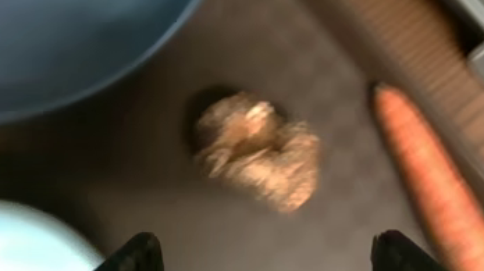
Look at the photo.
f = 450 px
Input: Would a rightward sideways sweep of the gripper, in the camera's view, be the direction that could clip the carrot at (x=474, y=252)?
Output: Yes
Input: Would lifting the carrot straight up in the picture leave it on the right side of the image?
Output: Yes
